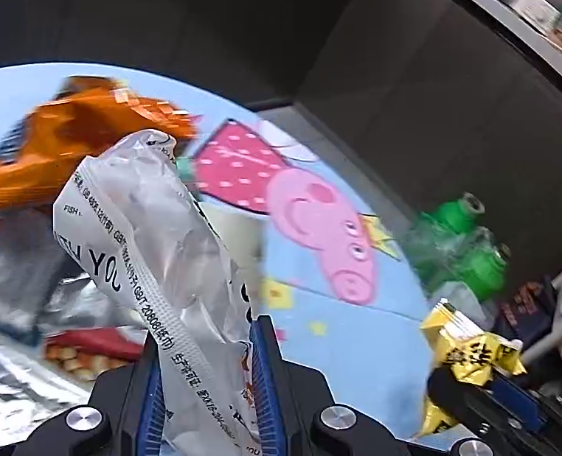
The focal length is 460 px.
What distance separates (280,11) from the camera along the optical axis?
1.23 metres

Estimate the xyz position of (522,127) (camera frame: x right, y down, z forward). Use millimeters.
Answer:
(746, -297, 1219)

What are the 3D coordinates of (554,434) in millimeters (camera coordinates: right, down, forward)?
(146, 104, 185)

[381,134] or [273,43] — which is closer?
[273,43]

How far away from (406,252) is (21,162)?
1.08m

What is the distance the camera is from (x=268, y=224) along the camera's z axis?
1.308 feet

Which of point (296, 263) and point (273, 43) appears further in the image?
point (273, 43)

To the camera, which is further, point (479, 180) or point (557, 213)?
point (479, 180)

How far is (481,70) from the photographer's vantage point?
1.25 meters

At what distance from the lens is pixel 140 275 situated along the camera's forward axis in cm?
10.5

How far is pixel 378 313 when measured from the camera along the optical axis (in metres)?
0.39

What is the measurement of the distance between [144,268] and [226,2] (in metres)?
1.12

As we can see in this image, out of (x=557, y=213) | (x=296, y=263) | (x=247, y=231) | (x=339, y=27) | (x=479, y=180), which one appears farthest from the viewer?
(x=339, y=27)

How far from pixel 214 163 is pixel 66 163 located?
23.0 cm

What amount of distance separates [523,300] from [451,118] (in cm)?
61.5

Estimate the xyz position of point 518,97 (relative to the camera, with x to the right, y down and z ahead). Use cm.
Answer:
(72.9, -38.4, 119.8)

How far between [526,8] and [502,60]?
0.32 m

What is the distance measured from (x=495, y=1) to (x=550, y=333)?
3.046 feet

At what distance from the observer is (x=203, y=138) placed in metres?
0.44

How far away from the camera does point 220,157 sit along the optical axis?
1.407ft

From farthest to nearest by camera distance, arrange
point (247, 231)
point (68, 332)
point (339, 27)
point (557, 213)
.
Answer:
1. point (339, 27)
2. point (557, 213)
3. point (247, 231)
4. point (68, 332)

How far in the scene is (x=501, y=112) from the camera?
125.0 centimetres

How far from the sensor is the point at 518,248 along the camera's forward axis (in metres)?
1.34
